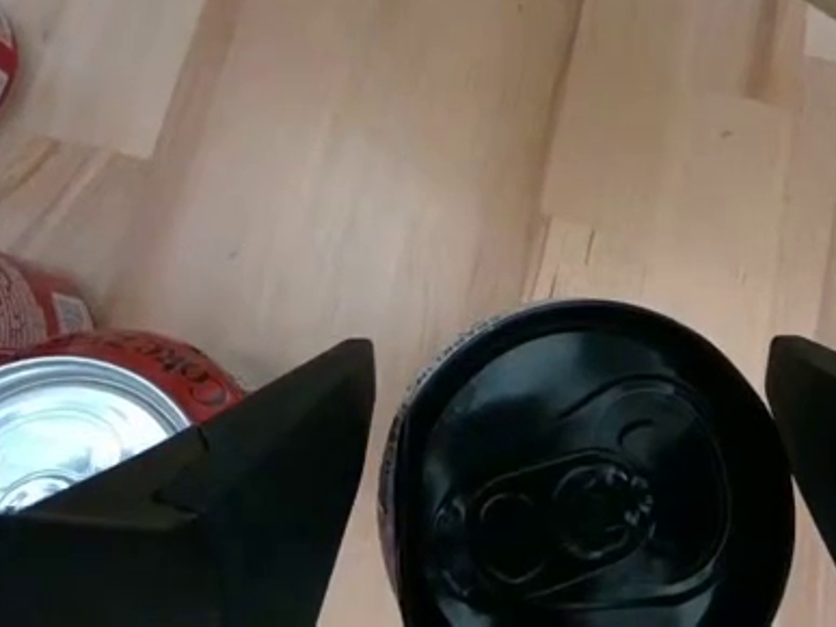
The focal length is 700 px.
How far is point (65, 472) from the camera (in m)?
0.114
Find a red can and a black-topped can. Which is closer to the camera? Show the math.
Red can: at (152, 355), depth ~ 13.1 cm
Black-topped can: at (588, 478), depth ~ 9.5 cm
Depths: 9.5 < 13.1
Closer to the camera: black-topped can
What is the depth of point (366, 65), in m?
0.263
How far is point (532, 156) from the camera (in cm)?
26.5
